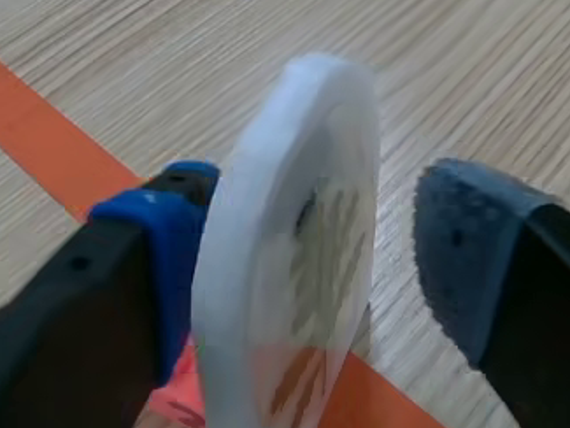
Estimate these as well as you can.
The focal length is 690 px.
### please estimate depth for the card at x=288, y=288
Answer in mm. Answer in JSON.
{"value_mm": 88}

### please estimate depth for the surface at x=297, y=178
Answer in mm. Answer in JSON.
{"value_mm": 77}

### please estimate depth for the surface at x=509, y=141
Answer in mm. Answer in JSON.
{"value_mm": 187}

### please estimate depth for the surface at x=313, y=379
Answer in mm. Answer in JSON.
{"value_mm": 123}

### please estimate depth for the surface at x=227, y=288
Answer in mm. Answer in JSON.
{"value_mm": 73}

